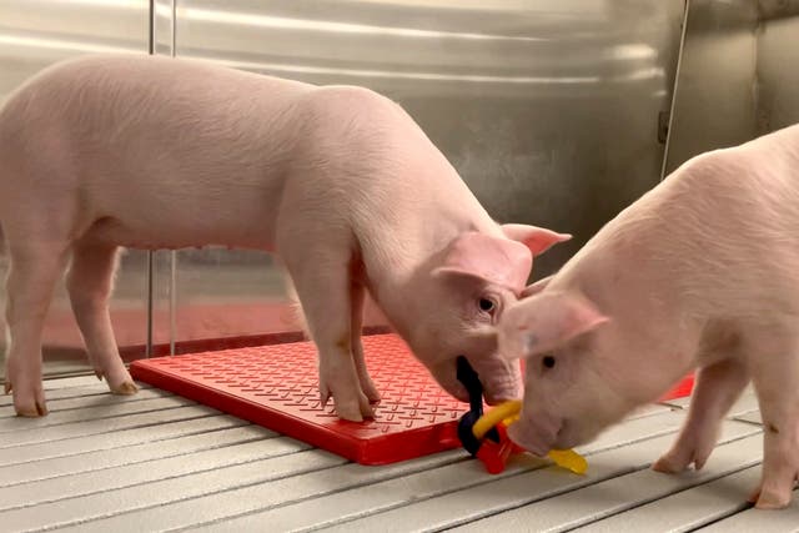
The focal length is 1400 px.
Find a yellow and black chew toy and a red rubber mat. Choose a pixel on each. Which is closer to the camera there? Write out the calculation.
Yellow and black chew toy: pixel (496, 427), depth ≈ 152.5 cm
Red rubber mat: pixel (296, 398), depth ≈ 171.4 cm
Comparison: 152.5 < 171.4
Closer: yellow and black chew toy
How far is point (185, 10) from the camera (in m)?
2.089
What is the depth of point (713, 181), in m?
1.402
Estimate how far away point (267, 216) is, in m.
1.656
